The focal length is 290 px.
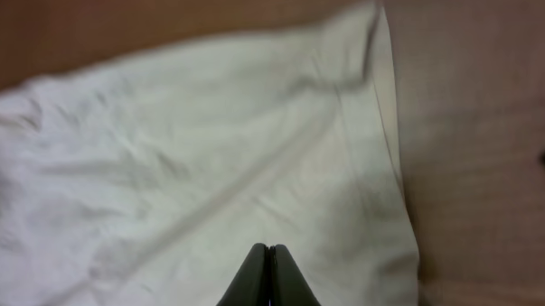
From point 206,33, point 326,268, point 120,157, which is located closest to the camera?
point 326,268

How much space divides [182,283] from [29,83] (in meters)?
0.347

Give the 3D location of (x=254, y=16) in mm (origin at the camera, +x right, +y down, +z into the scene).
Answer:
(-17, -130, 278)

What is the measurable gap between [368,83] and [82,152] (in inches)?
13.07

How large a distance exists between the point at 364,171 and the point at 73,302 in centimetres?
36.6

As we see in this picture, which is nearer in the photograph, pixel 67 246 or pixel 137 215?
pixel 137 215

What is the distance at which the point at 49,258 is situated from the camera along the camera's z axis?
361mm

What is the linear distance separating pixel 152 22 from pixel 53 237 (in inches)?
11.44

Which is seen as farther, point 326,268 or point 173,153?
point 173,153

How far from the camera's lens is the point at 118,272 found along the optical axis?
1.051ft

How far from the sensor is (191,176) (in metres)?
0.294

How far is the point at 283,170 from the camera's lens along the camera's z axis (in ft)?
0.855

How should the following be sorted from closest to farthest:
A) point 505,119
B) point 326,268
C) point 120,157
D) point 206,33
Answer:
point 505,119 < point 326,268 < point 206,33 < point 120,157

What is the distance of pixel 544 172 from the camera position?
19.7cm

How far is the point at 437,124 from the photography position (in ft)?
0.723

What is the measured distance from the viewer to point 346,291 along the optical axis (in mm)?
237

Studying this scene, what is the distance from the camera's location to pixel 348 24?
24.7 cm

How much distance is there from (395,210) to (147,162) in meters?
0.248

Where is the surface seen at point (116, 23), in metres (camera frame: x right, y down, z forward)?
(-0.185, -0.154, 0.341)

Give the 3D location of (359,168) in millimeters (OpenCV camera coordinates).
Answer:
(70, 12, 239)

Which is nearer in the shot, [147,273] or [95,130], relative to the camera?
[147,273]

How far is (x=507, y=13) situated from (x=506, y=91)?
56 mm

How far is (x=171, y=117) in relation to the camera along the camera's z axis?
0.306 metres
